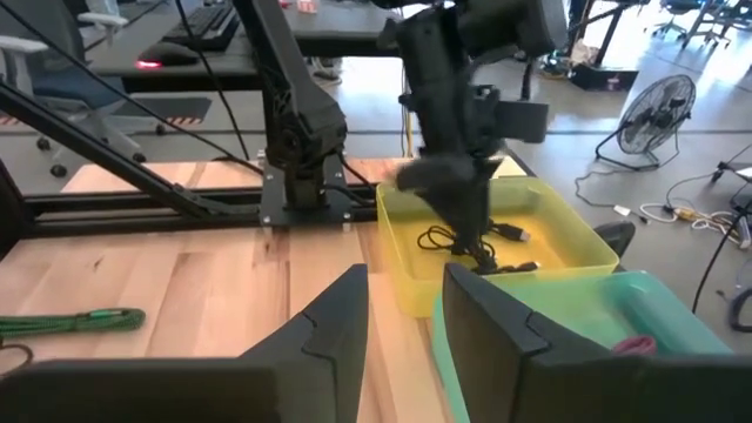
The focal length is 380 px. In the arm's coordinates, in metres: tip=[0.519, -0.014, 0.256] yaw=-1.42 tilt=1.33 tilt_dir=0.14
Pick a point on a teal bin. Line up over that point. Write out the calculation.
Teal bin: at (619, 306)
Spot straight below the gripper: below the picture
Gap right in the picture ~ 0.288 m
Gap up in the picture ~ 0.215 m
Picture right, in the arm's axes = (cos(yaw), sin(yaw)) = (cos(-1.42), sin(-1.42)) = (0.150, -0.989)
Picture up, in the arm's axes = (-sin(yaw), cos(yaw)) = (0.989, 0.150)
Move = gap right * picture right + gap up * picture up = 0.288 * (0.150, -0.989) + 0.215 * (0.989, 0.150) = (0.256, -0.253) m
New position = tip + move = (0.519, -0.014) + (0.256, -0.253) = (0.775, -0.267) m
Distance to move = sqrt(0.256**2 + (-0.253)**2) = 0.360 m
Lined up to begin with (within 0.02 m)? 0.360 >= 0.02, so no
